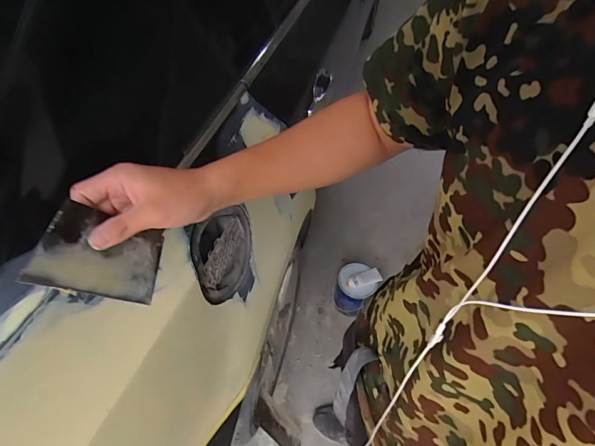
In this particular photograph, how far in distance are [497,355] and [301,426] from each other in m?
1.120

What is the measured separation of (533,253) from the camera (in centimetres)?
24.2

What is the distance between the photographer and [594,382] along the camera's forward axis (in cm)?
21.7

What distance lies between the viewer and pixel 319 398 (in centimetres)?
129.9

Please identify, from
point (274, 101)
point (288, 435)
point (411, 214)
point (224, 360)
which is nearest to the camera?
point (224, 360)

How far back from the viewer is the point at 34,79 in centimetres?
118.7

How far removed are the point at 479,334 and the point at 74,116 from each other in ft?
4.931

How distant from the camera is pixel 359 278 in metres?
1.404

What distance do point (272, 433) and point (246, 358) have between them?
0.421 meters

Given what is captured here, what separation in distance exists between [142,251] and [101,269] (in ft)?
0.173

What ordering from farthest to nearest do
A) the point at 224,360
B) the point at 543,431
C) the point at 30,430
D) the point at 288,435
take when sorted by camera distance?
the point at 288,435 > the point at 224,360 > the point at 30,430 > the point at 543,431

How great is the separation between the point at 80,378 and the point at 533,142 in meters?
0.468

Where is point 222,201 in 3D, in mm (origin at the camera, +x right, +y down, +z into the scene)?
(-76, -21, 389)

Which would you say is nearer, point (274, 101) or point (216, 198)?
point (216, 198)

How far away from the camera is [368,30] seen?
2.629 m

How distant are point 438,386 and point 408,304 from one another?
0.077m

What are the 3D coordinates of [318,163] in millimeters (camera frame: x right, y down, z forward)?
(22, -67, 440)

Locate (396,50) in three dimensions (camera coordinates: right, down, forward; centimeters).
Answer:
(9.5, -16.7, 38.5)

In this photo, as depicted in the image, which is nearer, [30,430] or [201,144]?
[30,430]

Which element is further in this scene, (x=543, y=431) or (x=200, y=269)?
(x=200, y=269)

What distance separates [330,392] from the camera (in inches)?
51.60

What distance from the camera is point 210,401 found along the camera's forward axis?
668 millimetres

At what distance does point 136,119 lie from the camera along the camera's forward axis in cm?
148.7
